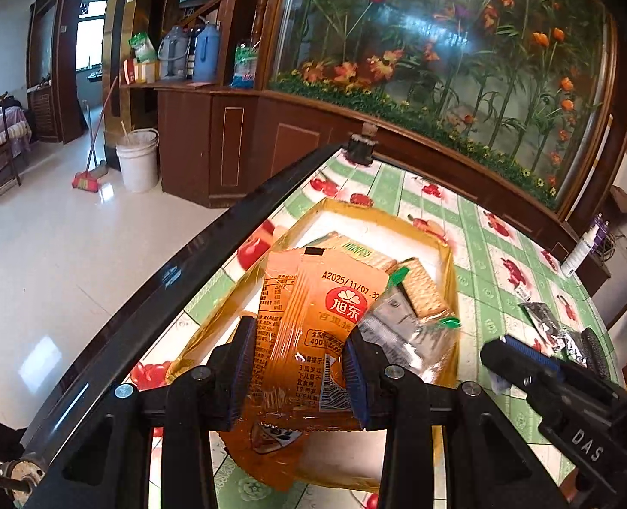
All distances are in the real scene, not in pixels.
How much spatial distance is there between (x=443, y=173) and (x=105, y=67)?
7.777ft

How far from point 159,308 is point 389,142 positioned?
1.197 metres

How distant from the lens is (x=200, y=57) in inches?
41.06

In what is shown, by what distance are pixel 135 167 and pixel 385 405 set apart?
6.013ft

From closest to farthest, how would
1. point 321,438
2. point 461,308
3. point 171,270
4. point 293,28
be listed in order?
point 321,438, point 171,270, point 461,308, point 293,28

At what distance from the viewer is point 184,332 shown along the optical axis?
0.188m

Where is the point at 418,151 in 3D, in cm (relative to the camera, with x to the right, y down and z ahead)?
(49.6, -47.8, 110.7)

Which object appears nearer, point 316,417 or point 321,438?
point 316,417

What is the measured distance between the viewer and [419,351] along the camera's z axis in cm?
16.8

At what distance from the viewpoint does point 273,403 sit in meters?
0.095

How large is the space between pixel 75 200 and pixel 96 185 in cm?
20.0

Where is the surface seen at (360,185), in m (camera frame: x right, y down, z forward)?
(0.088, -0.128, 0.475)

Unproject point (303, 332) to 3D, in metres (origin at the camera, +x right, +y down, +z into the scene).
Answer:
(-0.004, 0.031, 0.102)

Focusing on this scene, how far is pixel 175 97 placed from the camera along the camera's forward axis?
110.0 cm

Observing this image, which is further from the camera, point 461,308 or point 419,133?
point 419,133

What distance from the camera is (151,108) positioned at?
55.97 inches

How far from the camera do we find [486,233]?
1.564 ft

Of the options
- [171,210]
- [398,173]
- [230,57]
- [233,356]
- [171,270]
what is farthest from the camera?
[171,210]

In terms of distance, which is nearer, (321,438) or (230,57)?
(321,438)

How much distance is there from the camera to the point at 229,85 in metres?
1.163

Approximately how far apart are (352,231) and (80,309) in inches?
47.88

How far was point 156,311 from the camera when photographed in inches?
7.61

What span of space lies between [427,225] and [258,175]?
1.215 m
